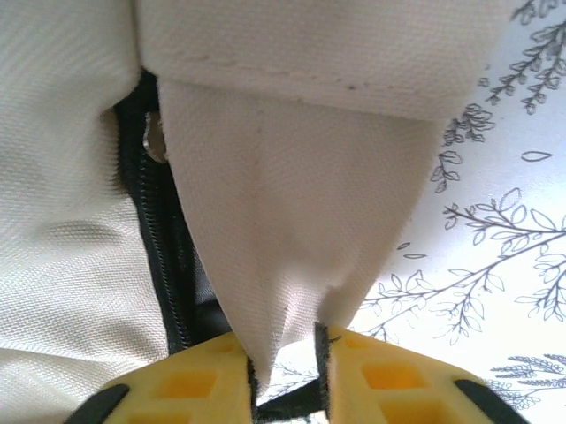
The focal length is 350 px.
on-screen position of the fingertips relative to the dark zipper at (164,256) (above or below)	Below.
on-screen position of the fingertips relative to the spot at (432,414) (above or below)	Above.
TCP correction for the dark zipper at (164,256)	3.0 cm to the left / 2.7 cm up.
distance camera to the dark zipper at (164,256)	8.3 cm.
